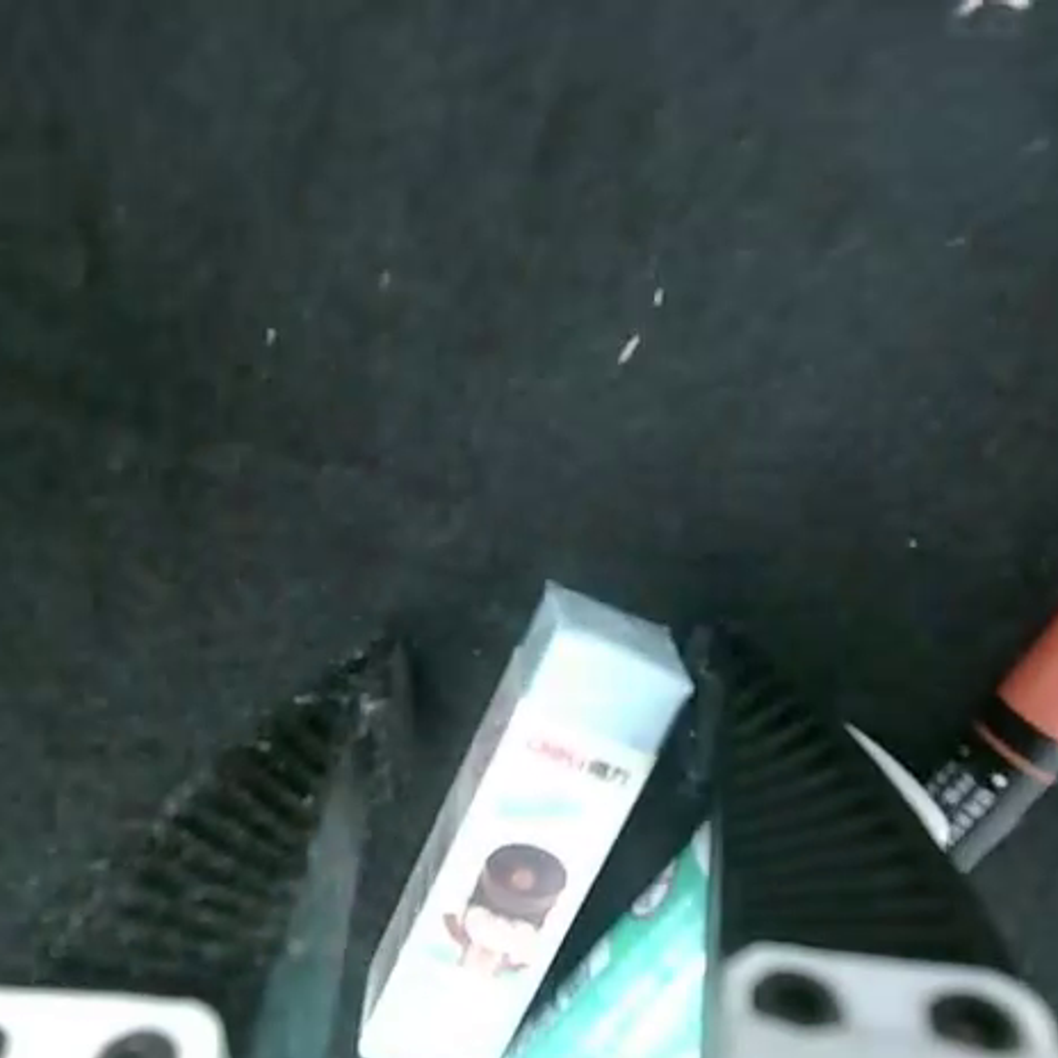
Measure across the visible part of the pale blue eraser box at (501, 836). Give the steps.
Physical size ≈ 2.1 cm
Edges: (442, 807), (593, 882)
Size in the image = sqrt((593 - 442)^2 + (882 - 807)^2) = 169 px
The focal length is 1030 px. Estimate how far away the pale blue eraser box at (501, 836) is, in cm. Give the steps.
Depth = focal length * physical size / size in the image = 1030 * 2.1 / 169 = 12.8 cm
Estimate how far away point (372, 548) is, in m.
0.118
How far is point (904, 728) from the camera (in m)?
0.131
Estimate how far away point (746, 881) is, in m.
0.091
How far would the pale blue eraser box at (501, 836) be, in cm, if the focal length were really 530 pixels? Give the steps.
Depth = focal length * physical size / size in the image = 530 * 2.1 / 169 = 6.6 cm
